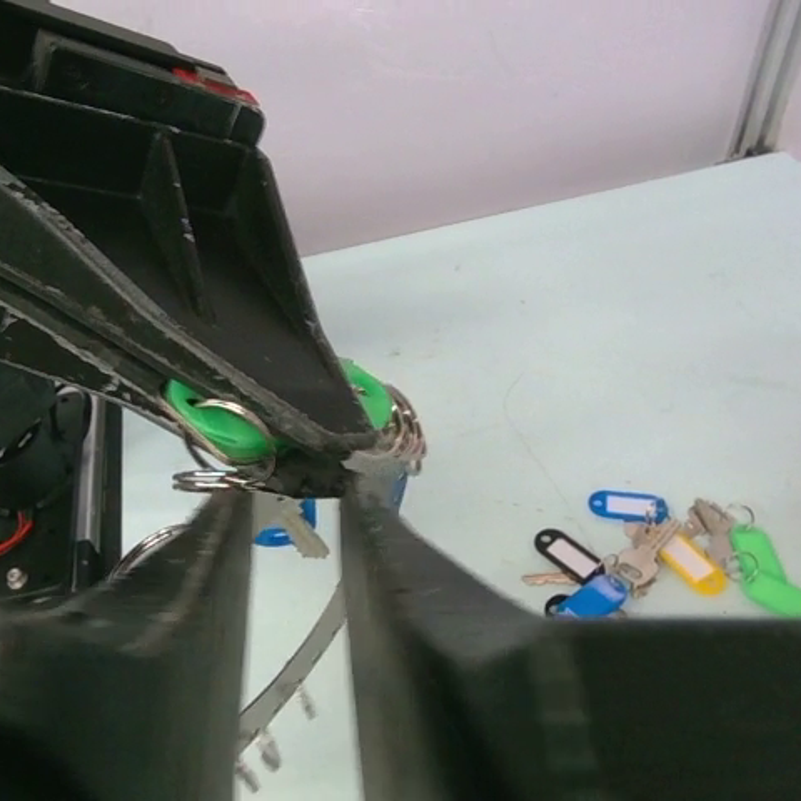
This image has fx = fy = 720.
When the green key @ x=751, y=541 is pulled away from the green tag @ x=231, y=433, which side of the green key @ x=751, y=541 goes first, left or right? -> right
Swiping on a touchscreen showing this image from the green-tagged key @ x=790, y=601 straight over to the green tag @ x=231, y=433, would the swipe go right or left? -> left
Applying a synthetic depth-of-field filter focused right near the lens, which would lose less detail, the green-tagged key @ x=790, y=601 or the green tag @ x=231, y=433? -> the green tag
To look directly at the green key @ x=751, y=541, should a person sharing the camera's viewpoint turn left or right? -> right
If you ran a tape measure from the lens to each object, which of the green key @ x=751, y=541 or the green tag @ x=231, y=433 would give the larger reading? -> the green key
